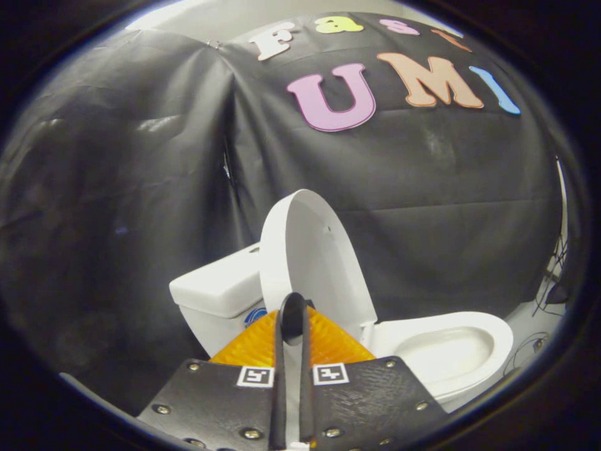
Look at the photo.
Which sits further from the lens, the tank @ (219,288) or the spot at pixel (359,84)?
the spot at pixel (359,84)
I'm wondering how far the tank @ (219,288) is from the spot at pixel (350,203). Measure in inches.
22.9 in
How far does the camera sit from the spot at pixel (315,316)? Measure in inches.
4.8 in
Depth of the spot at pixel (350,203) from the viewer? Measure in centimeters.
67.5 cm
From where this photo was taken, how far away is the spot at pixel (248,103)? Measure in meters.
0.689 m
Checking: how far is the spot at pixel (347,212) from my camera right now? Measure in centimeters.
68.6 cm
